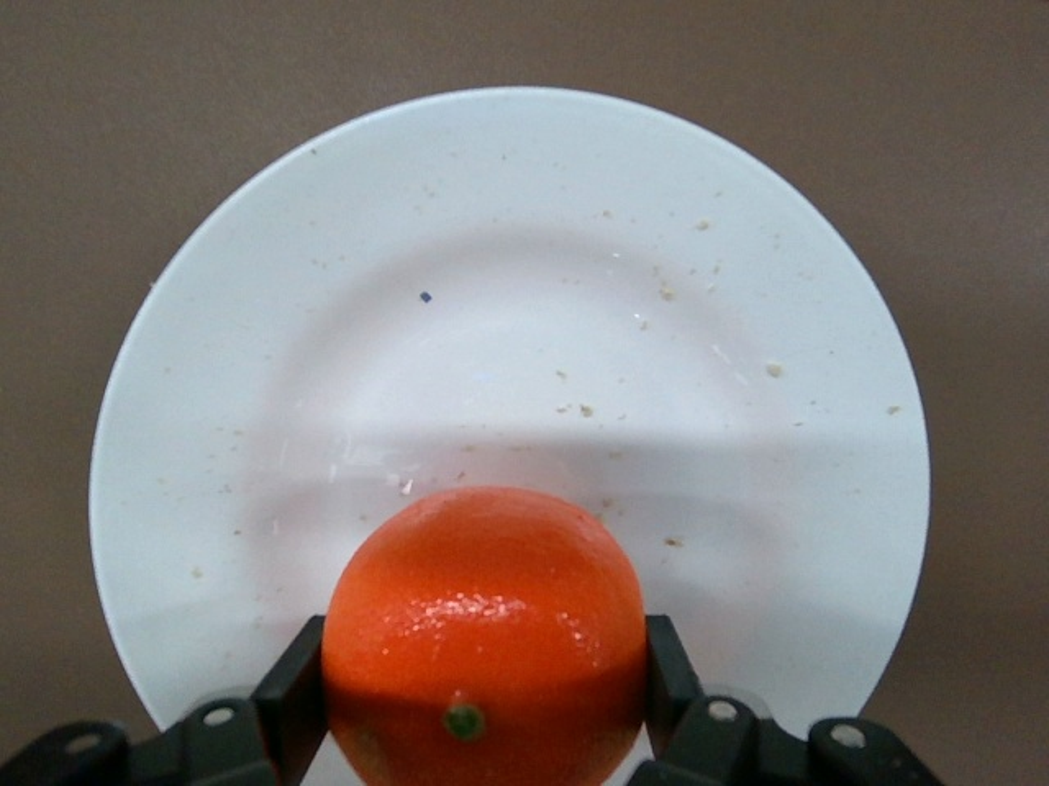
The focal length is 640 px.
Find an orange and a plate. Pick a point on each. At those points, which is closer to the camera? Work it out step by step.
Orange: pixel (482, 650), depth ≈ 11.9 cm
Plate: pixel (551, 290), depth ≈ 18.8 cm
Compare the depths: 11.9 < 18.8
Closer: orange
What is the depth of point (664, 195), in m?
0.162
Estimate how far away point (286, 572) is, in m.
0.187
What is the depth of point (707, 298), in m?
0.173
